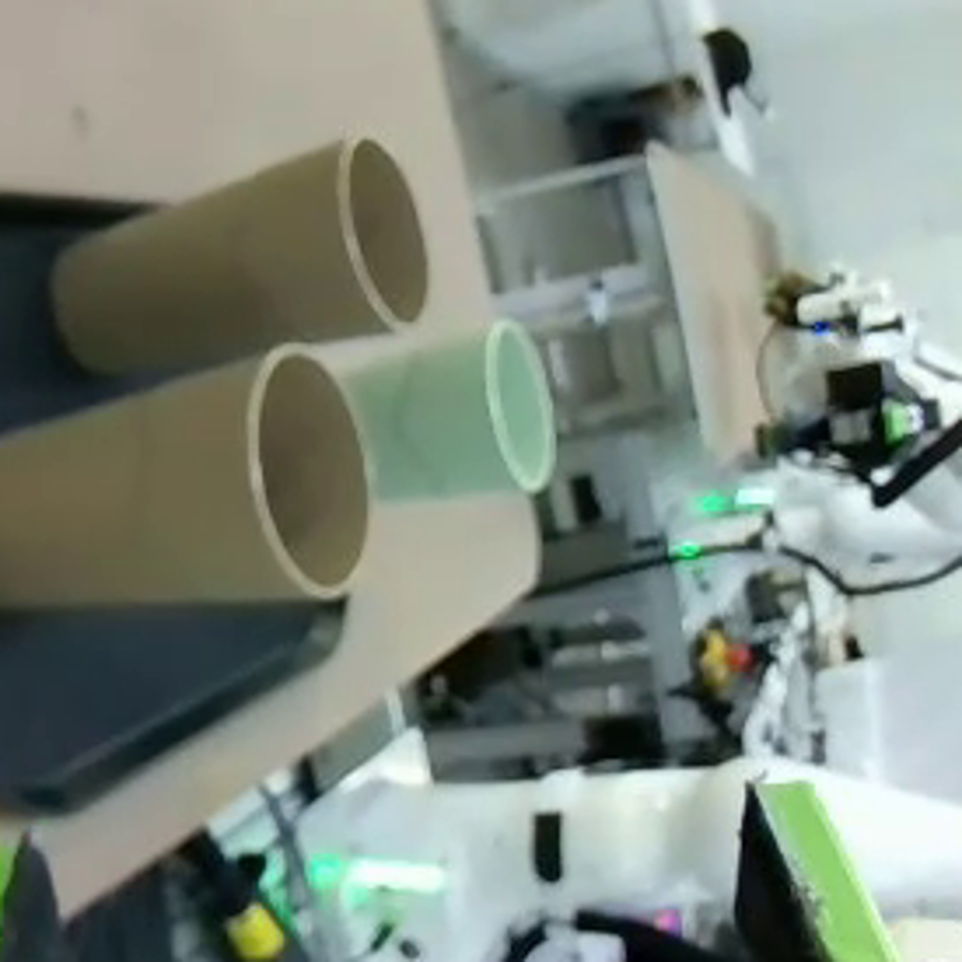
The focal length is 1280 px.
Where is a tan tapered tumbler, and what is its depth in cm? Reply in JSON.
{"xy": [299, 253], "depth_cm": 51.0}
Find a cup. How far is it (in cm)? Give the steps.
Location: (456, 411)
Edges: (434, 344), (478, 495)
Size in the image = √((478 − 434)² + (495 − 344)²) = 157 px
Actual size ≈ 7.9 cm
Depth = focal length × actual size / size in the image = 1280 × 7.9 / 157 = 64.4 cm
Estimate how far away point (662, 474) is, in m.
2.437
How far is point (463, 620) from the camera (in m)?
0.947
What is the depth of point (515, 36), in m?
3.881
